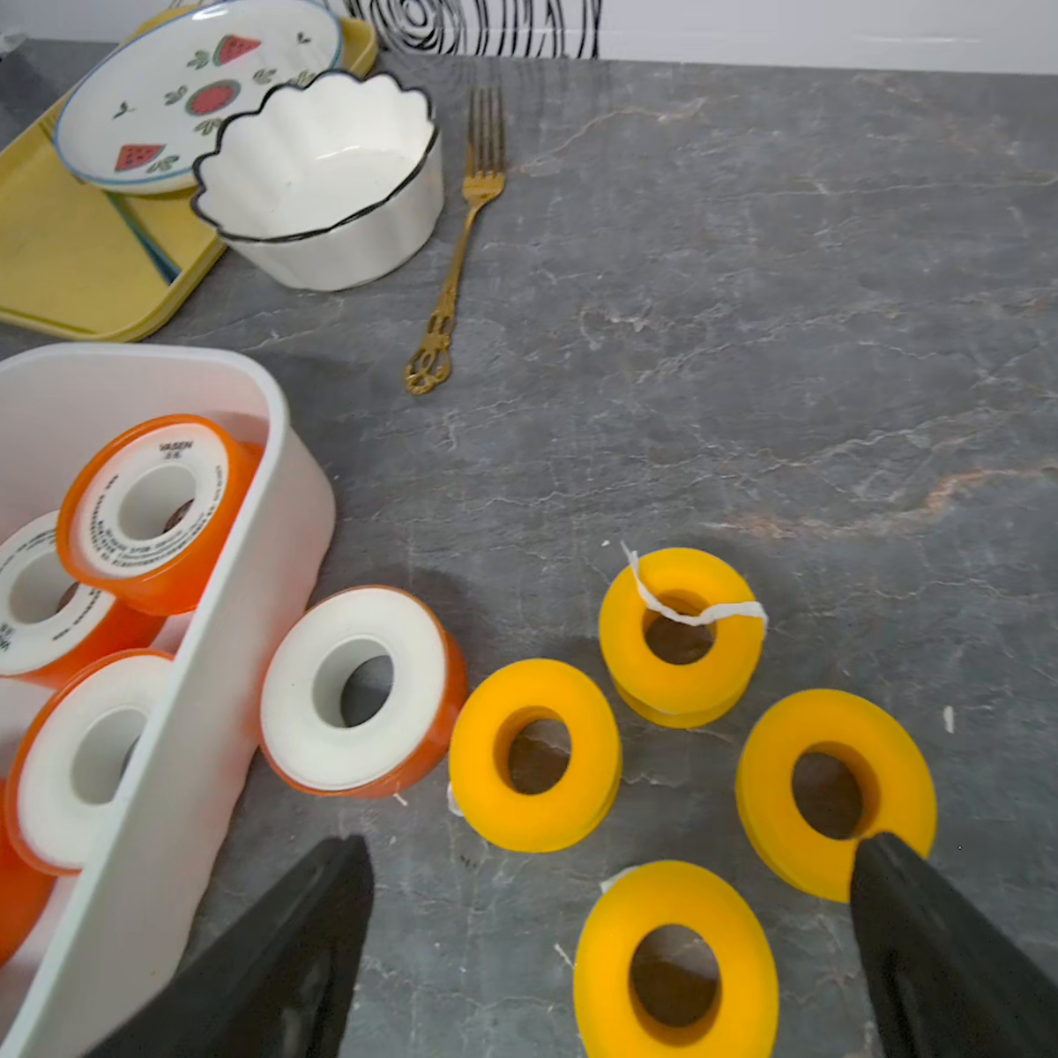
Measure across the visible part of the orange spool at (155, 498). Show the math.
Real size ≈ 7.1 cm
Edges: (113, 593), (192, 415)
Apparent size = √((192 - 113)² + (593 - 415)²) = 195 px
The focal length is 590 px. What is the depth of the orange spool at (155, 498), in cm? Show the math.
Distance from the camera = focal length · real size / apparent size = 590 · 7.1 / 195 = 21.5 cm
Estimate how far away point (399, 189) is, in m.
0.31
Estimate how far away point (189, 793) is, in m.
0.19
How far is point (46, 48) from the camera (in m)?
0.52
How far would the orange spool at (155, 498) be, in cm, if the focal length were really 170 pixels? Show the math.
Distance from the camera = focal length · real size / apparent size = 170 · 7.1 / 195 = 6.2 cm
